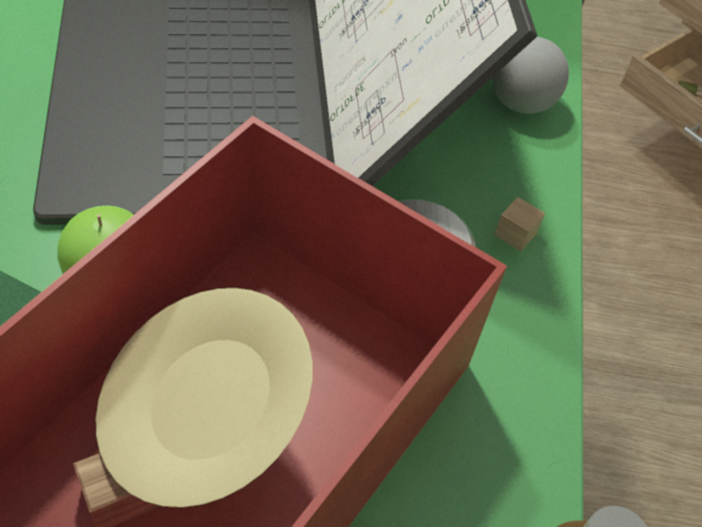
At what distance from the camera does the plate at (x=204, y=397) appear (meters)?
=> 0.541m
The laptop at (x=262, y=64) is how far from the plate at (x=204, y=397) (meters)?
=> 0.363m
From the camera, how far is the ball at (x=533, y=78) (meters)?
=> 0.755m
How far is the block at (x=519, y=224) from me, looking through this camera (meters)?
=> 0.691m
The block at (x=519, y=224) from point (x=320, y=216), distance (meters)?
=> 0.166m
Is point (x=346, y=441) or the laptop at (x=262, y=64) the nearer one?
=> point (x=346, y=441)
